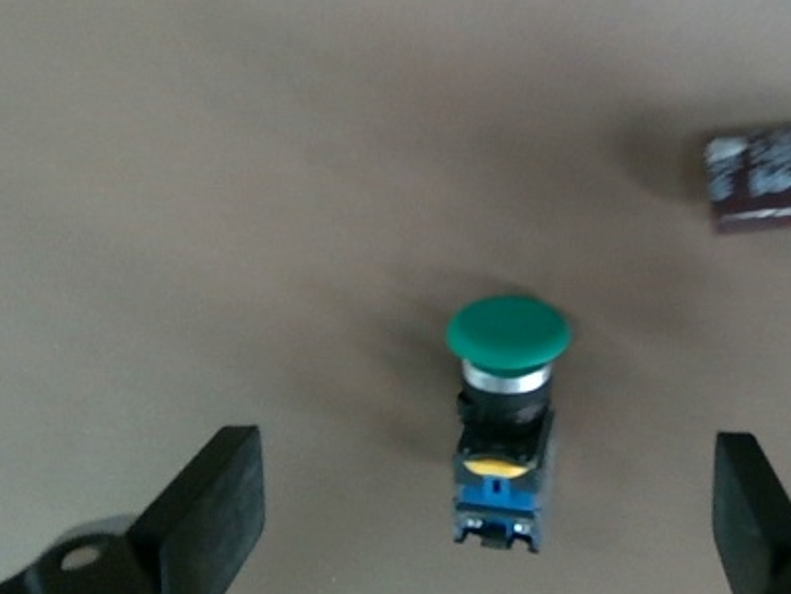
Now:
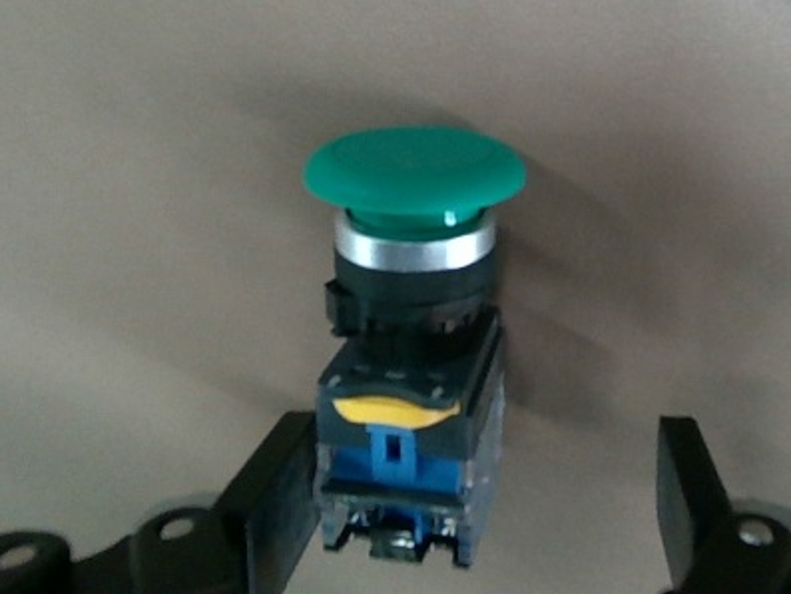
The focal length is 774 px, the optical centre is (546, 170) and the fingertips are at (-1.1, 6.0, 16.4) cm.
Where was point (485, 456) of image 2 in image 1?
[546, 485]
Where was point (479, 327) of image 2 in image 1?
[542, 417]
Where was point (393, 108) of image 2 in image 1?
[486, 281]
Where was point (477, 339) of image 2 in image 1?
[541, 423]
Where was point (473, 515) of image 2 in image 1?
[541, 522]
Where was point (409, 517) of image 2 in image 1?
[503, 523]
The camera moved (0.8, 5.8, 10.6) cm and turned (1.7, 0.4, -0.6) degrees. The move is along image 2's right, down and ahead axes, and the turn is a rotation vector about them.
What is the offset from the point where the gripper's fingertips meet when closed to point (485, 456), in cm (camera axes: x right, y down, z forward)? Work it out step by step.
Match in image 1: (546, 485)
Lens distortion: small
Corrected for the turn = (546, 485) rotated by (-1.7, -0.4, 0.6) degrees = (537, 512)
Disparity in y = 512 - 456 = 56 px
Pixels from centre = 512 - 170 = 342 px
Depth = (focal length × move down - pixels from centre × move ahead) / disparity = (774 × 5.8 - 342 × 10.6) / 56 = (4489.2 - 3625.2) / 56 = 864 / 56 = 15.4 cm
Right of the camera = (x - centre x) × depth / focal length = (485 - 546) × 15.4 / 774 = -1.2 cm
Down from the camera = (y - centre y) × depth / focal length = (456 - 170) × 15.4 / 774 = 5.7 cm
From the fingertips = (right, down, depth) - fingertips = (-1.2, 5.7, 15.4) - (-1.1, 6.0, 16.4) = (-0.1, -0.3, -1.0) cm
Between the fingers? yes
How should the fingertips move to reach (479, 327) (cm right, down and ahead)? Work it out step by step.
Match in image 1: (542, 417)
Lens distortion: small
Corrected for the turn = (542, 417) rotated by (-1.7, -0.4, 0.6) degrees = (534, 442)
Disparity in y = 442 - 327 = 115 px
Pixels from centre = 442 - 170 = 272 px
Depth = (focal length × move down - pixels from centre × move ahead) / disparity = (774 × 5.8 - 272 × 10.6) / 115 = (4489.2 - 2883.2) / 115 = 1606 / 115 = 14.0 cm
Right of the camera = (x - centre x) × depth / focal length = (479 - 546) × 14.0 / 774 = -1.2 cm
Down from the camera = (y - centre y) × depth / focal length = (327 - 170) × 14.0 / 774 = 2.8 cm
From the fingertips = (right, down, depth) - fingertips = (-1.2, 2.8, 14.0) - (-1.1, 6.0, 16.4) = (-0.1, -3.2, -2.4) cm
Between the fingers? no
